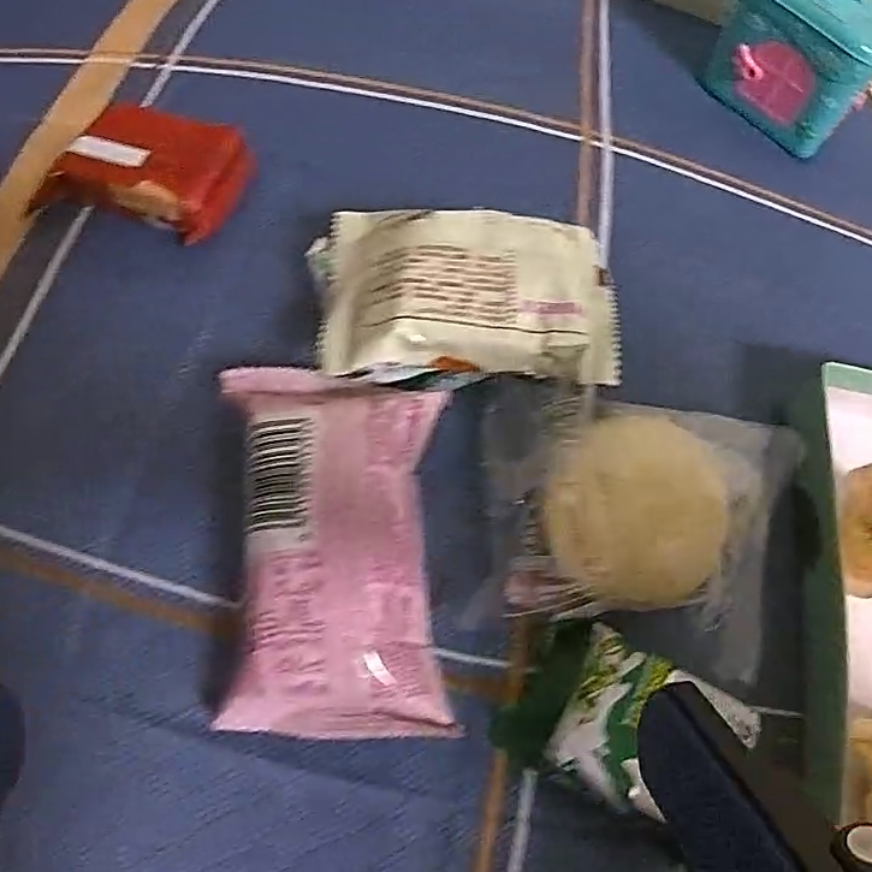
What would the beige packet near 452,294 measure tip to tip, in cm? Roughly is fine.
9cm.
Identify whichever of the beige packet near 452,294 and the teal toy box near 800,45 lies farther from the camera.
The teal toy box.
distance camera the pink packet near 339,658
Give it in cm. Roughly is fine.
18cm.
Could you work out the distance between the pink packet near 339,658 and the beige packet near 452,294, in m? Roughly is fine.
0.11m.
